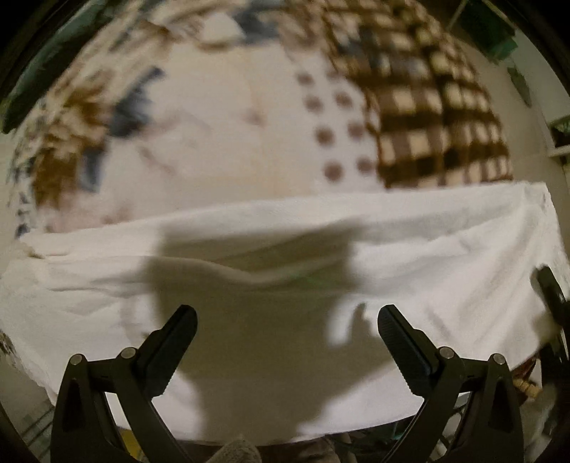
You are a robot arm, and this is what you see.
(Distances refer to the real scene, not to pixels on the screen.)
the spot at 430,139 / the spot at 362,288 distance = 11.2 centimeters
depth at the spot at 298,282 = 11.7 centimeters
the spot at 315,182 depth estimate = 11.3 centimeters
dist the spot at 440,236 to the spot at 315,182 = 9.0 centimeters
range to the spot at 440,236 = 11.8 centimeters
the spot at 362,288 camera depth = 12.0 centimeters
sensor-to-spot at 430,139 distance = 11.4 centimeters
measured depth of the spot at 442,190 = 11.4 centimeters
